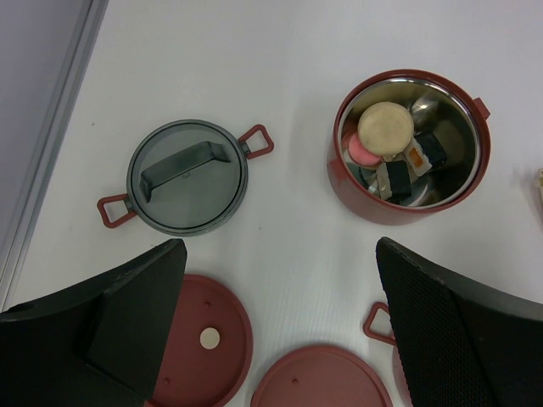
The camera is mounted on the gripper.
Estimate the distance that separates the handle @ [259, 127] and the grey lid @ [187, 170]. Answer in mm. roughly 107 mm
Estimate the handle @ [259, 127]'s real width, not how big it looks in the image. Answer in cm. roughly 3.5 cm
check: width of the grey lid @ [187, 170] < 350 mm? yes
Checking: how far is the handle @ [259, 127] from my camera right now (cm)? roughly 40.8 cm
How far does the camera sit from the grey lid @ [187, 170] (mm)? roughly 355 mm
